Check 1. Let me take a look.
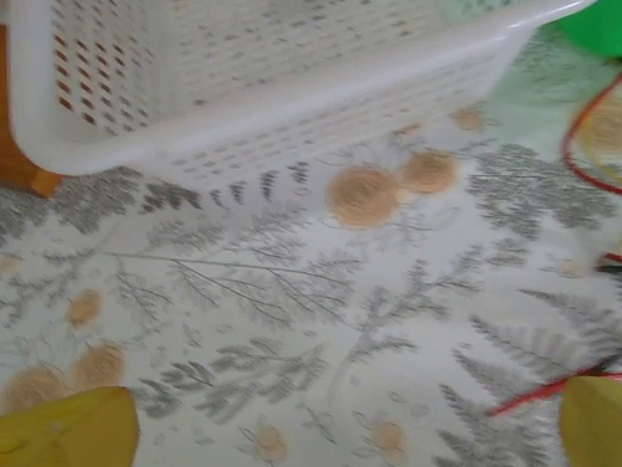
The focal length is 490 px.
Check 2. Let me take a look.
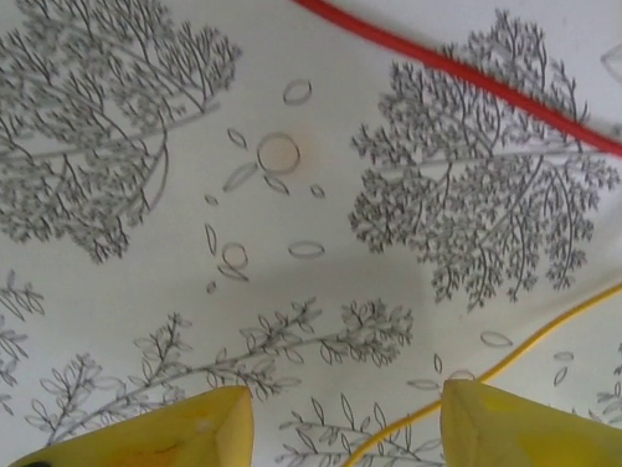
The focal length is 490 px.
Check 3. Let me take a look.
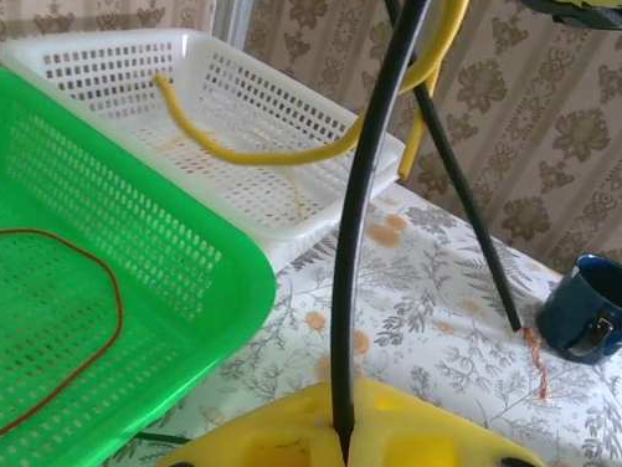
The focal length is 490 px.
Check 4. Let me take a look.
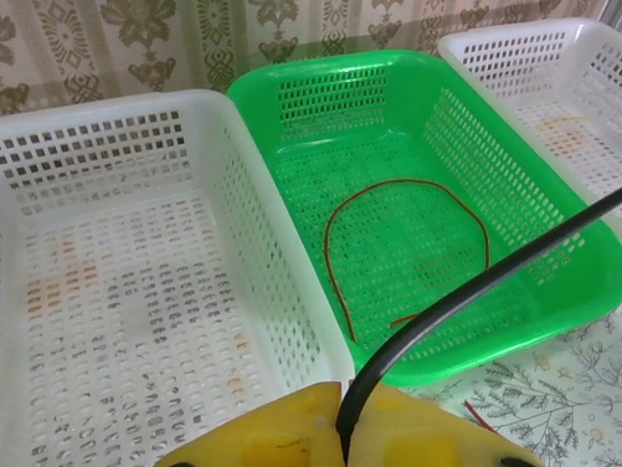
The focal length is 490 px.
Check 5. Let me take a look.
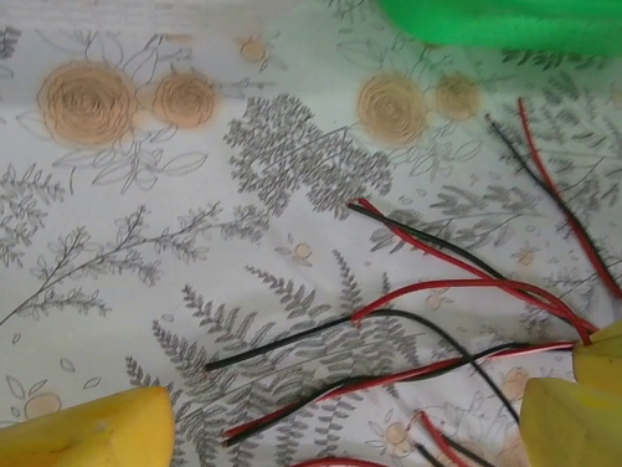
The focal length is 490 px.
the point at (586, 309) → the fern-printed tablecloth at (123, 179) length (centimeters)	25.8
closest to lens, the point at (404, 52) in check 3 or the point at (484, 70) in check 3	point at (404, 52) in check 3
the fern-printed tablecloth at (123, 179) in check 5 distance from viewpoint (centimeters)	21.9
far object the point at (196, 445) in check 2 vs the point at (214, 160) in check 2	point at (214, 160) in check 2
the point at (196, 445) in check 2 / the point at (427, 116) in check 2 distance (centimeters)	7.6
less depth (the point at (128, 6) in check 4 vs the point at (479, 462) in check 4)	point at (479, 462) in check 4
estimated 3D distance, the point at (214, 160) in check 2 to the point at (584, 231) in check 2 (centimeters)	8.5
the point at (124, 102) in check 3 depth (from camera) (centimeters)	58.1
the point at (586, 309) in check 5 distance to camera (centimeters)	27.1
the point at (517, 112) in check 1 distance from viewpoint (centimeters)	28.2
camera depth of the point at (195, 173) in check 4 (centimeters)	51.8
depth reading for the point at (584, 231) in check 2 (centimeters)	10.7
